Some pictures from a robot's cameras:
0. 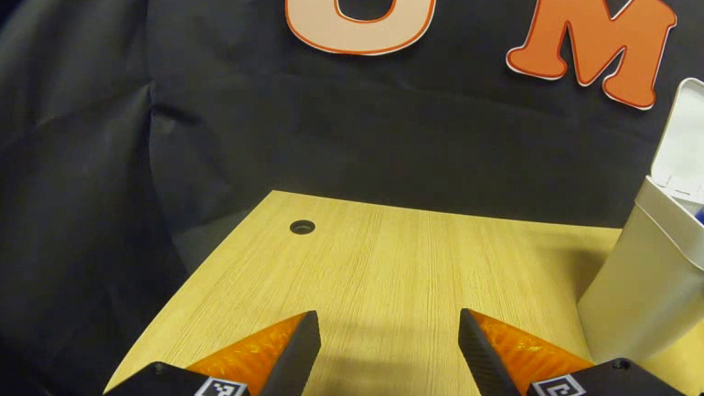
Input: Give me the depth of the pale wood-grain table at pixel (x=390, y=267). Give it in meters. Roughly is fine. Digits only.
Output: 0.55
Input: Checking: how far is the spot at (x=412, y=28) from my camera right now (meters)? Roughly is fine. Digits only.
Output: 0.47
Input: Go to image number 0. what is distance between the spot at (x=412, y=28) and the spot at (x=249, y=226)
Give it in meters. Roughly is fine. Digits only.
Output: 0.59
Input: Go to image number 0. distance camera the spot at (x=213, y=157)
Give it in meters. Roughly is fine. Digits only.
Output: 0.65
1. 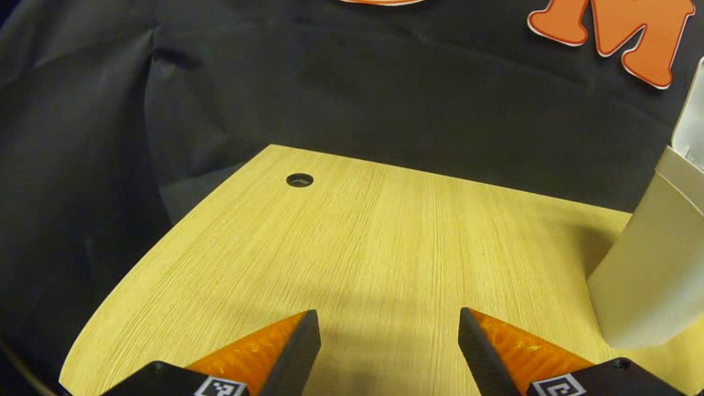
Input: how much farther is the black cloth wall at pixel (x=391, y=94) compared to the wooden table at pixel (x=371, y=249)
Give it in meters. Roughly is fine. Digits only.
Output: 0.11
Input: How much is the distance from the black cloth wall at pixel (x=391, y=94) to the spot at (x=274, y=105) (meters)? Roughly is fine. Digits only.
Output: 0.28
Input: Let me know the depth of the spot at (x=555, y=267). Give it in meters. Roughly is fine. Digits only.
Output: 0.43
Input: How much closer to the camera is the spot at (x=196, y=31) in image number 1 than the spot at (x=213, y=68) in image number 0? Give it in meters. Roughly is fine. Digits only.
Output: 0.08
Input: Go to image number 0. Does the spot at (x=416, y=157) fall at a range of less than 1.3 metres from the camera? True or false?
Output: True
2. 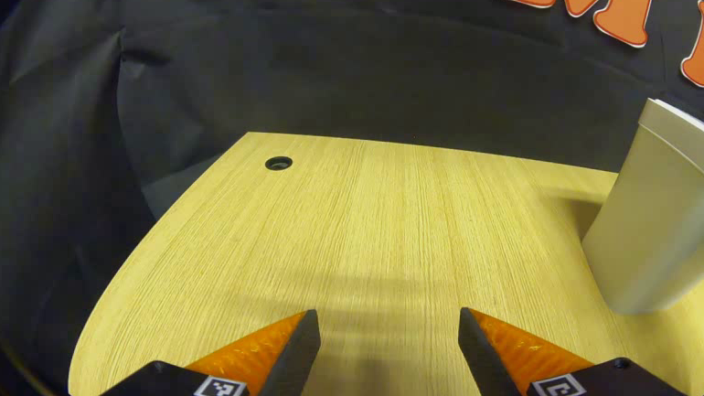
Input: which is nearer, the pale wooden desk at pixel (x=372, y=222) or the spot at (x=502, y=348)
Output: spot at (x=502, y=348)
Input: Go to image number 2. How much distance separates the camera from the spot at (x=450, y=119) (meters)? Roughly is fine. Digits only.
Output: 0.60
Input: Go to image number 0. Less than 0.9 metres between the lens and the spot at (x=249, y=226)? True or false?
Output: True
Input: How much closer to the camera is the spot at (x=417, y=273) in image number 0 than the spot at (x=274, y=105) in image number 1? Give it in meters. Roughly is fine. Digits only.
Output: 0.12
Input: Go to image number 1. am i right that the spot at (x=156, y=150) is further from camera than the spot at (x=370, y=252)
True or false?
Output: True
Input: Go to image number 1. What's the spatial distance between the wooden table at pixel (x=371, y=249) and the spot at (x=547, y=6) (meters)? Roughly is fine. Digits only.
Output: 0.62
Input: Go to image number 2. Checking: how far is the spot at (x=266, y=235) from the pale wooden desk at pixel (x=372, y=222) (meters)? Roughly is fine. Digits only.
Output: 0.17
